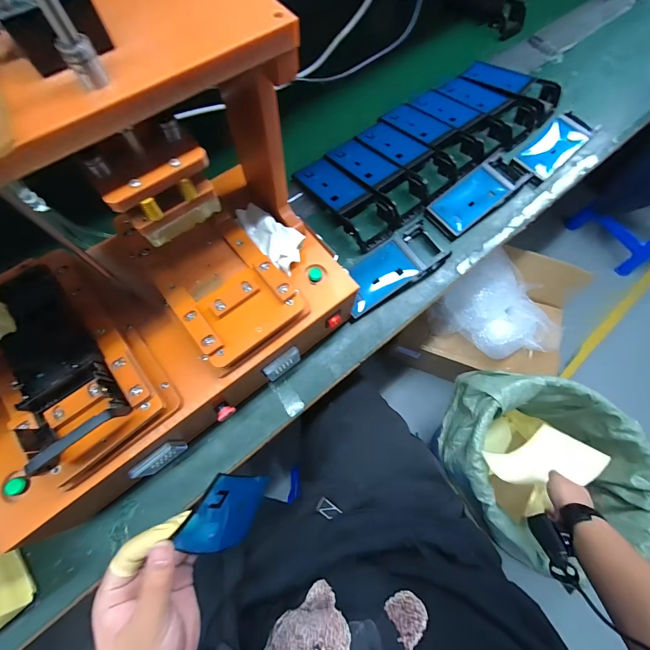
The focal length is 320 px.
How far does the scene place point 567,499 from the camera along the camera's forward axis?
511mm

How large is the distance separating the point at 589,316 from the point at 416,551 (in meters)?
1.673

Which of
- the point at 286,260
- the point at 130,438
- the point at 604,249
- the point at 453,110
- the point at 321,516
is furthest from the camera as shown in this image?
the point at 604,249

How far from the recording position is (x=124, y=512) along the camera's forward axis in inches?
16.60

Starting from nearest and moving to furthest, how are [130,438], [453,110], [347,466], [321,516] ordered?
[130,438] → [321,516] → [347,466] → [453,110]

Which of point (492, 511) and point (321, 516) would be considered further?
point (492, 511)

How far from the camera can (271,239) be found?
1.284 feet

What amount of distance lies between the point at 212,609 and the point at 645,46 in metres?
1.485

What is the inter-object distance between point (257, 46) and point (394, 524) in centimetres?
49.7

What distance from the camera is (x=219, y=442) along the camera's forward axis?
0.446m

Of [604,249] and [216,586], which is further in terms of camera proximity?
[604,249]

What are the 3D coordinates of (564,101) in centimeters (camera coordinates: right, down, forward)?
(51.8, -48.3, 68.4)

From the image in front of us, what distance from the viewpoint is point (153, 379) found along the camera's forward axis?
0.342 metres

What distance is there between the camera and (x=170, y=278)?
0.365 metres

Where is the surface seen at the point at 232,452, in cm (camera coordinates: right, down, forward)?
(-12.8, 17.7, 43.8)

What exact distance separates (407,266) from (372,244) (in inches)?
3.44

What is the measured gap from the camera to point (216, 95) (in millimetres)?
331

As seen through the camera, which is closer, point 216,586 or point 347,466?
point 216,586

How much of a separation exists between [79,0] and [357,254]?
439 millimetres

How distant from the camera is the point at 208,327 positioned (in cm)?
33.9

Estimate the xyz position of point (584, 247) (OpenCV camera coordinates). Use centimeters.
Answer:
(121.1, -36.2, 147.4)

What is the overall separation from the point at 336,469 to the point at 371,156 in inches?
22.82

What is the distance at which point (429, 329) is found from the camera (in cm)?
106.1
